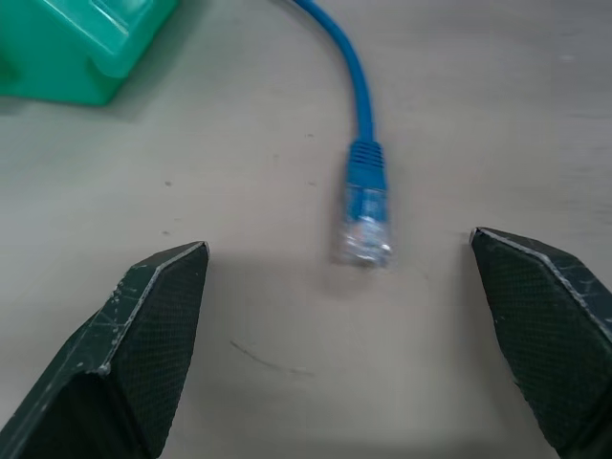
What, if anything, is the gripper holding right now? Nothing
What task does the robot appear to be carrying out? Picking up a cable connector
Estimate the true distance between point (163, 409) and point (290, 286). 0.042 meters.
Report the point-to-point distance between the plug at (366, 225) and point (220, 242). 0.041 meters.
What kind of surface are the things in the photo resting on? They are resting on a flat, greyish surface with a few small marks.
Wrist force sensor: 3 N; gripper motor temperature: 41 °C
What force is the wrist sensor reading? The wrist force sensor is reading 3 N.
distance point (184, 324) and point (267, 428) 0.030 meters.
